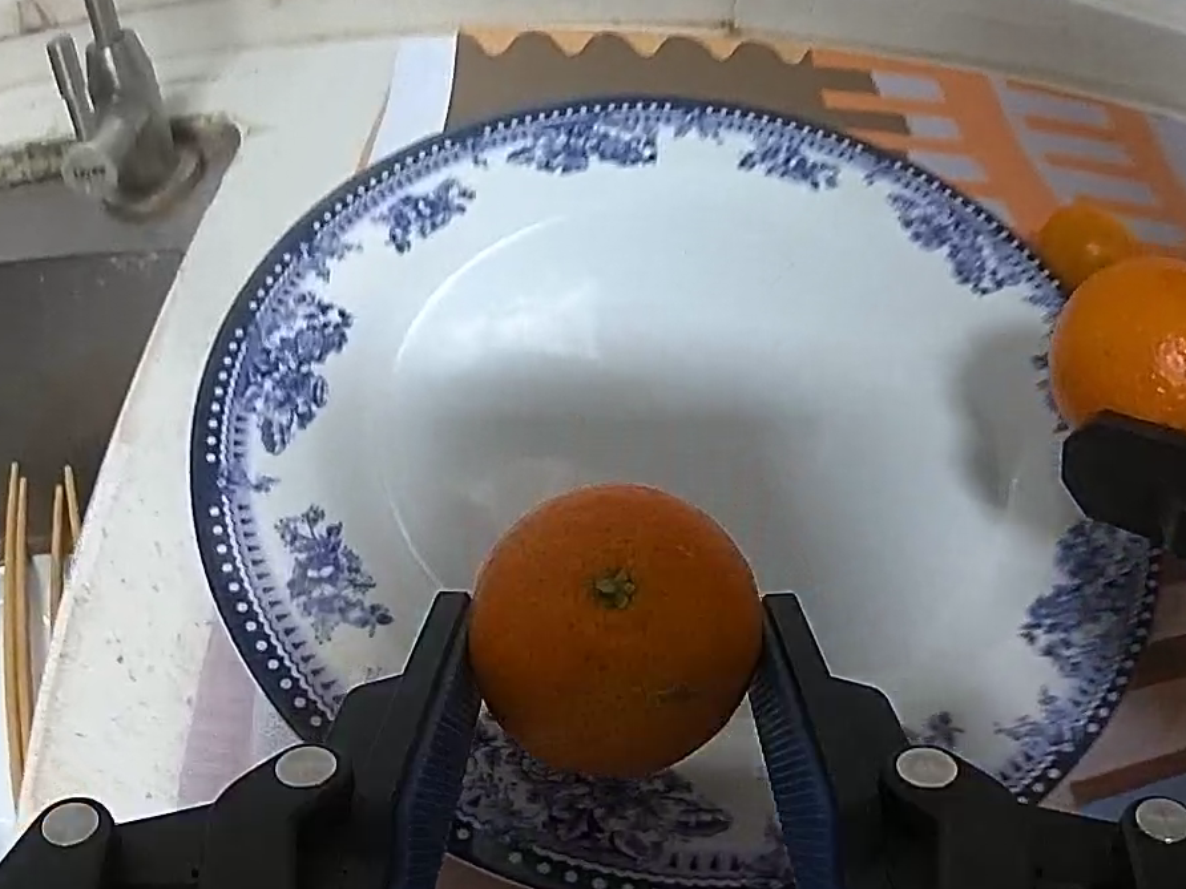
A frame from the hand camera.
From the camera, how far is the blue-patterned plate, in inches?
roughly 7.8 inches
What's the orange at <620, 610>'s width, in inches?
roughly 1.5 inches
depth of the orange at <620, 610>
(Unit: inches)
roughly 3.7 inches
